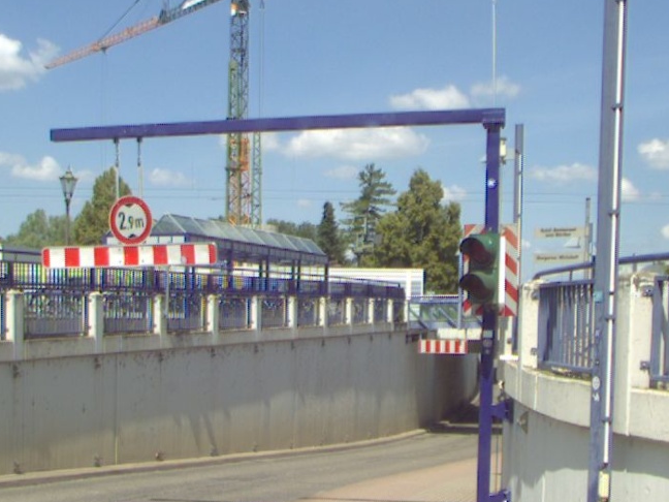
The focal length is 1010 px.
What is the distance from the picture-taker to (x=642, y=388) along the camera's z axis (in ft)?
25.1

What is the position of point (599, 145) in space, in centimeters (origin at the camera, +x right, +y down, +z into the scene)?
(193, -72, 773)

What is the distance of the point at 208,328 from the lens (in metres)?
24.7

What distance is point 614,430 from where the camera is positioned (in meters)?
7.72

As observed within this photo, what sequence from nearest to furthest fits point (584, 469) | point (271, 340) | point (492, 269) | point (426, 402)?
point (584, 469), point (492, 269), point (271, 340), point (426, 402)

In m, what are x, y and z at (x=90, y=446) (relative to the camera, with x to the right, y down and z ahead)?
(-4.92, 3.77, 19.83)

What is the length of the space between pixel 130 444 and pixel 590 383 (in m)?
14.8

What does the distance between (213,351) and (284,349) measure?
449cm

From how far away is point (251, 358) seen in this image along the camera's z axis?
88.7 feet

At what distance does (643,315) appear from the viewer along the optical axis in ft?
25.1

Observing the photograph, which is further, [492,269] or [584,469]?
[492,269]

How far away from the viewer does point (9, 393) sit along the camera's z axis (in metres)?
17.5

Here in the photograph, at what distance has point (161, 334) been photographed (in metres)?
22.4

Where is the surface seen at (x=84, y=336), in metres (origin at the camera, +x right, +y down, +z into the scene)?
(-5.01, 1.63, 19.92)

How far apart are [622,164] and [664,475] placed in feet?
7.27

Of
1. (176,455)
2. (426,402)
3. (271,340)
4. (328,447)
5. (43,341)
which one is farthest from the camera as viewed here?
(426,402)

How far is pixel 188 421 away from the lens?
2366cm

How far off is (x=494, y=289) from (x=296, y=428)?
1932cm

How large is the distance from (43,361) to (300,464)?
842 cm

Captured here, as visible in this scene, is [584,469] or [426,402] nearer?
[584,469]

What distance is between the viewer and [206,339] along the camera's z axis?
24.4 m

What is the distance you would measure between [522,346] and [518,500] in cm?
165

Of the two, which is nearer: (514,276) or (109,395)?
(514,276)
